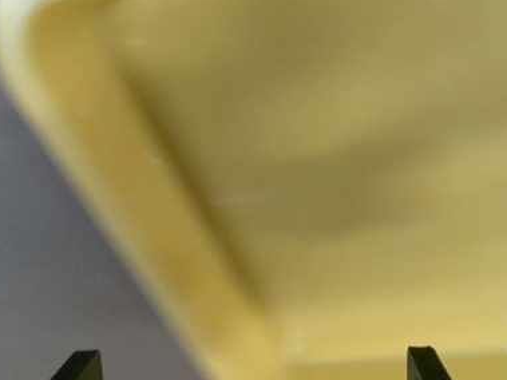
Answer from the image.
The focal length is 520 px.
How far off is the yellow tray at (347, 86) from the hand's fingertips?
Distance is 10.0cm.
